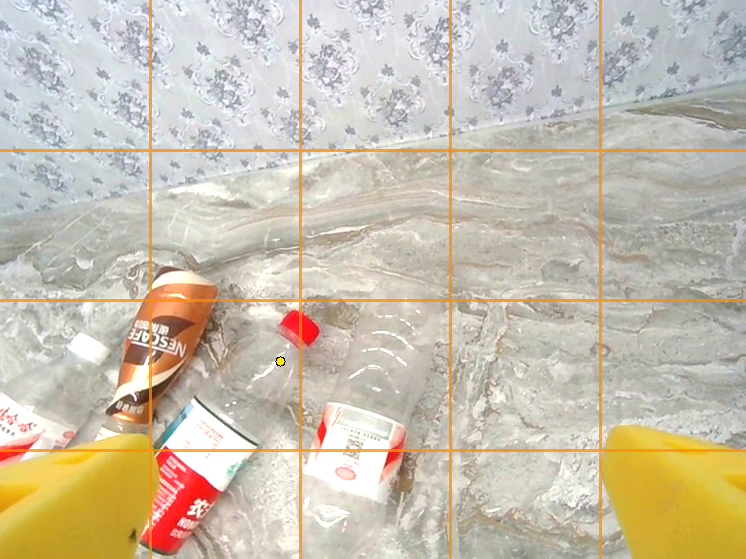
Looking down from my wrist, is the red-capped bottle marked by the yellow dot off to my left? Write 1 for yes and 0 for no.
1
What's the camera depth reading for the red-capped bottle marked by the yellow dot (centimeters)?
From the lens, the red-capped bottle marked by the yellow dot is about 38.4 cm away.
